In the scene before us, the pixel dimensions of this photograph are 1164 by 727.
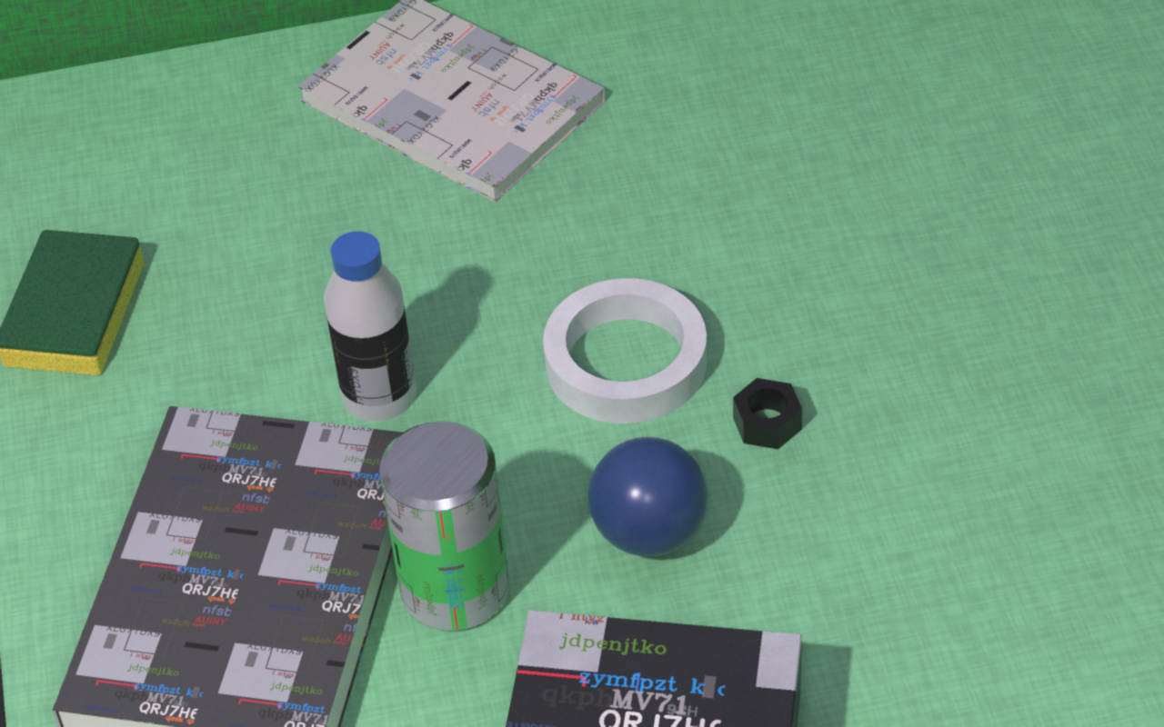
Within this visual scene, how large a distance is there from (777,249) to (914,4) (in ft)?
0.885

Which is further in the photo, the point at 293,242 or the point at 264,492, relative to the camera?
the point at 293,242

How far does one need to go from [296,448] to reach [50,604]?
0.176 meters

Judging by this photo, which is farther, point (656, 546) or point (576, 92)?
point (576, 92)

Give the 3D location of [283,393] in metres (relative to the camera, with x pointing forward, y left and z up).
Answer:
(1.676, 0.193, -0.019)

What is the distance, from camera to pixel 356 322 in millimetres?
1587

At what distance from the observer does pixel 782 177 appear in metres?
1.786

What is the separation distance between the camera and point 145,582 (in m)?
1.541

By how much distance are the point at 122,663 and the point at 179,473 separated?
14.4 centimetres

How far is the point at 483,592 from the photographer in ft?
4.990

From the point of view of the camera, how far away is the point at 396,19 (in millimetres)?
1896

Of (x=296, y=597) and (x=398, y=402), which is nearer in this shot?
(x=296, y=597)

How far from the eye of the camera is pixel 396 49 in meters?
1.874

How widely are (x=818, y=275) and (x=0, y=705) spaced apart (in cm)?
114.1

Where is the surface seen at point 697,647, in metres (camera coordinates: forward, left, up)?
(1.453, -0.065, -0.159)

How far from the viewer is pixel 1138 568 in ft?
5.080

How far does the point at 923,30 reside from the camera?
6.171 ft
